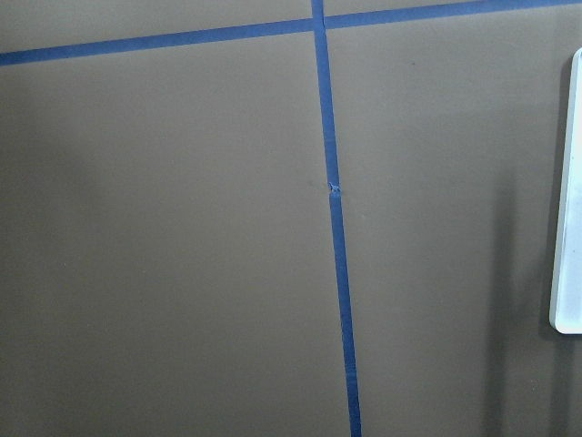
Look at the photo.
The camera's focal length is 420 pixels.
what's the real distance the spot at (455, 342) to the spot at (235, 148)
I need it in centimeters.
About 25.4 cm
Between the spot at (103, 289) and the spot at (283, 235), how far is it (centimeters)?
About 16.4 cm
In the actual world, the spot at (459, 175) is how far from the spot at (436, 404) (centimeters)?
About 20.5 cm
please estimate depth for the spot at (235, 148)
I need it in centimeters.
About 35.3 cm
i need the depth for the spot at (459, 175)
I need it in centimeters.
About 35.5 cm
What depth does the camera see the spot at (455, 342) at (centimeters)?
About 37.3 cm
